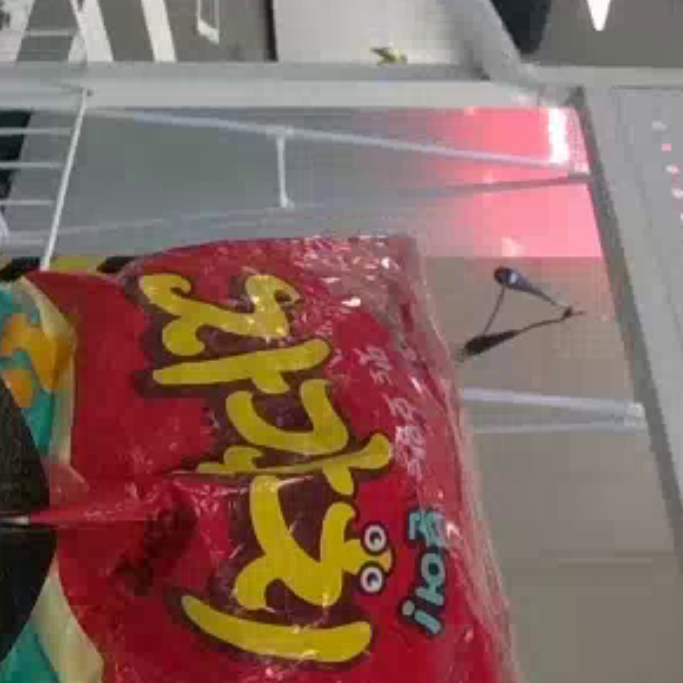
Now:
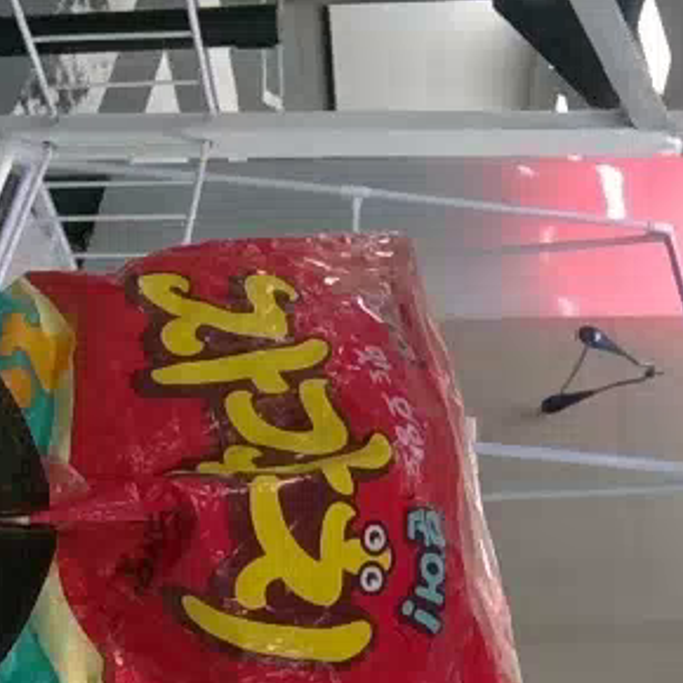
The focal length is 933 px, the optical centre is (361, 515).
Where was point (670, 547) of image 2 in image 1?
[587, 483]
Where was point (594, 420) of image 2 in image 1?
[515, 359]
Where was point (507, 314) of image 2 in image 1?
[434, 255]
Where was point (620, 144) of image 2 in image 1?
[479, 98]
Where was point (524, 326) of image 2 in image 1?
[450, 267]
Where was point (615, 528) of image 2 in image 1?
[536, 466]
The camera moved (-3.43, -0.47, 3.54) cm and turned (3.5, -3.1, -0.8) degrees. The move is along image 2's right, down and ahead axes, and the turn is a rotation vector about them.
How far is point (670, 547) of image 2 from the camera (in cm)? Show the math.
In image 1: (587, 483)
Lens distortion: small
Without the rotation = (587, 483) rotated by (-3.5, 3.1, 0.8) degrees = (641, 544)
Parallax in x = 641 - 670 = -29 px
Pixels from centre = 641 - 361 = 280 px
Depth = (focal length * move right - pixels from centre * move ahead) / parallax = (933 * (-3.43) - 280 * 3.54) / (-29) = (-3200.19 - 991.2) / (-29) = -4191.39 / (-29) = 144.5 cm
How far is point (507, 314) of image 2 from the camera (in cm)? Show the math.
In image 1: (434, 255)
Lens distortion: small
Without the rotation = (434, 255) rotated by (-3.5, 3.1, 0.8) degrees = (487, 316)
Parallax in x = 487 - 507 = -20 px
Pixels from centre = 487 - 361 = 126 px
Depth = (focal length * move right - pixels from centre * move ahead) / parallax = (933 * (-3.43) - 126 * 3.54) / (-20) = (-3200.19 - 446.04) / (-20) = -3646.23 / (-20) = 182.3 cm
